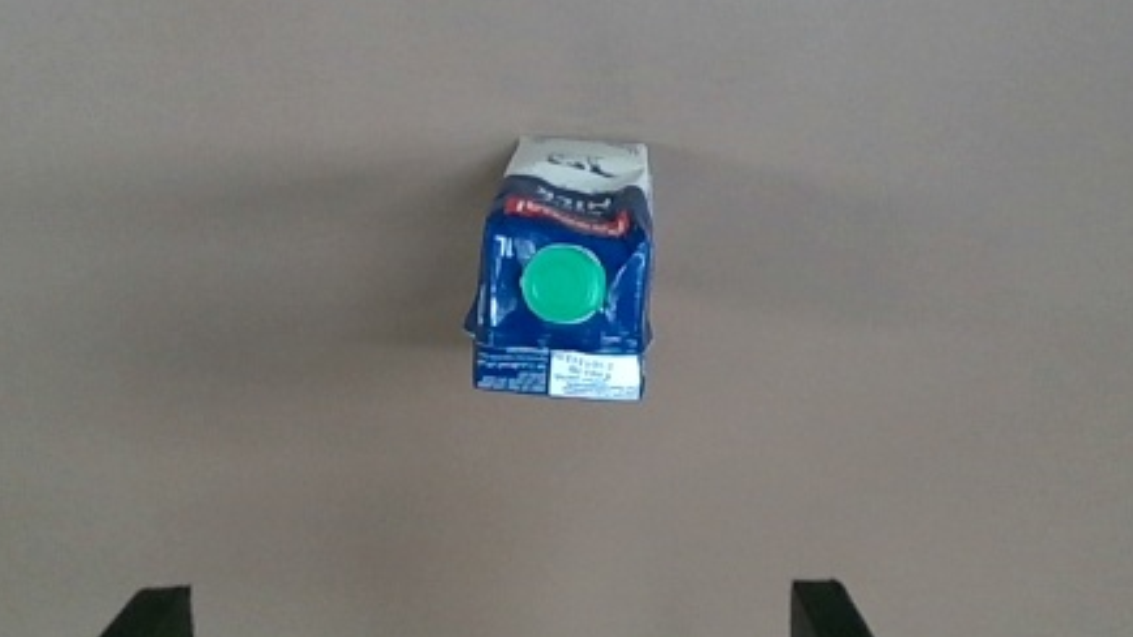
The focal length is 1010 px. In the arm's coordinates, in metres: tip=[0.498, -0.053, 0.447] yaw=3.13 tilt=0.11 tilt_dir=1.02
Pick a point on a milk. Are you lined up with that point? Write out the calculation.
Milk: at (565, 283)
Going straight down, the gripper lands at: (560, 252)
Offset right in the image: about 0.002 m
Offset up in the image: about -0.012 m
Image right, in the arm's axes = (cos(yaw), sin(yaw)) = (cos(3.13), sin(3.13)) = (-1.000, 0.012)
Image up, in the arm's axes = (-sin(yaw), cos(yaw)) = (-0.012, -1.000)
Move = offset right * image right + offset up * image up = 0.002 * (-1.000, 0.012) + (-0.012) * (-0.012, -1.000) = (-0.002, 0.012) m
Target = tip + move = (0.498, -0.053) + (-0.002, 0.012) = (0.496, -0.041) m
Length of the move = sqrt((-0.002)^2 + 0.012^2) = 0.012 m
Lined up (within 0.02 m)? 0.012 < 0.02, so yes
